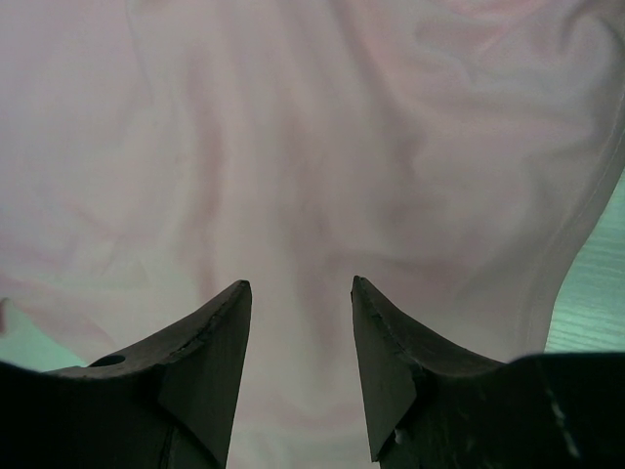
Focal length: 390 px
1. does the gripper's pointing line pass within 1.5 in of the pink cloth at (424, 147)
No.
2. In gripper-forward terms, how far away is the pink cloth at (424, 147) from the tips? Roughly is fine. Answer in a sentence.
The remaining forward travel before the fingers are even with the pink cloth at (424, 147) is 7 cm.
